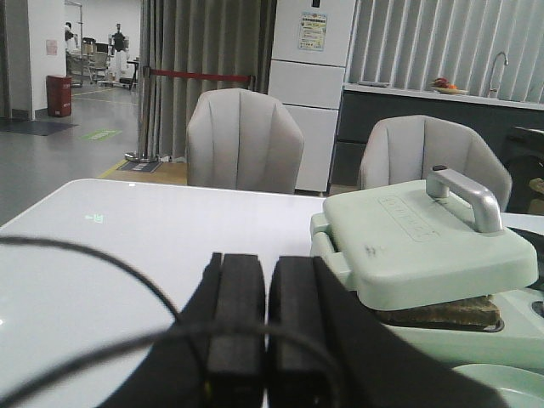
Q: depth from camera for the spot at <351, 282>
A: About 16.0 inches
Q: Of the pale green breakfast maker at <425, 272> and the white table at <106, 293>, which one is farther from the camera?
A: The white table
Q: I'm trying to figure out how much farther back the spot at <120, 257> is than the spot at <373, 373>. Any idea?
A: About 19.7 inches
